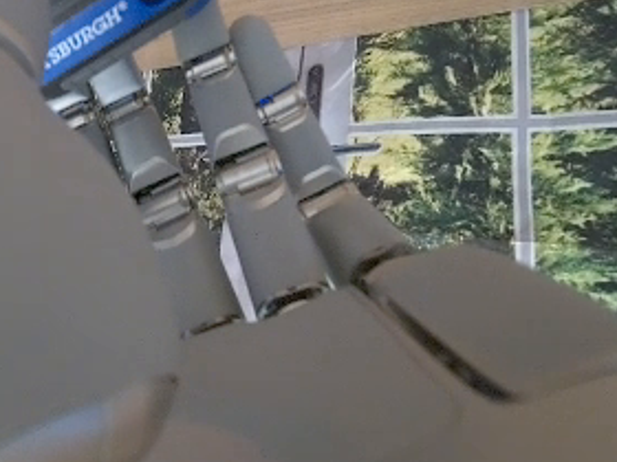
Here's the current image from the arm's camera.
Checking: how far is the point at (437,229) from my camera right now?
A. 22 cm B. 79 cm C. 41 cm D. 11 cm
C

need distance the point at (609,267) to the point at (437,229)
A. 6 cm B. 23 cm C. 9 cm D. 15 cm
C

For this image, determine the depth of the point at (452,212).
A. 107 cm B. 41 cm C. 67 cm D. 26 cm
B

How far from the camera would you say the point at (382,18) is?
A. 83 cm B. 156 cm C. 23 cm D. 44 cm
D

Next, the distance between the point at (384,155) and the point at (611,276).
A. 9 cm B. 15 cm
B

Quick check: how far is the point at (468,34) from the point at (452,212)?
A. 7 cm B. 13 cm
B

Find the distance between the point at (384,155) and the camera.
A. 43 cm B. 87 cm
A

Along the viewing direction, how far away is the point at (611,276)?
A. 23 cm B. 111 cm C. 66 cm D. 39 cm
D

